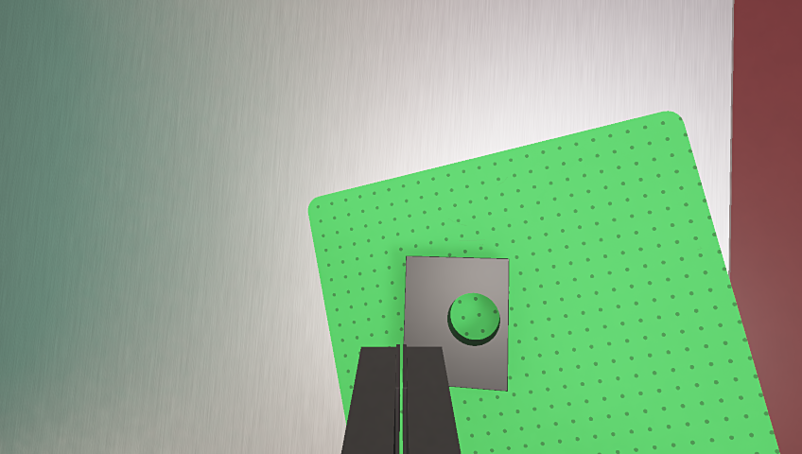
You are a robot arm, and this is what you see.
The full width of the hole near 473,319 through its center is 1.3 inches.
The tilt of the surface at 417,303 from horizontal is 0 deg.
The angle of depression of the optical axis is 78 deg.
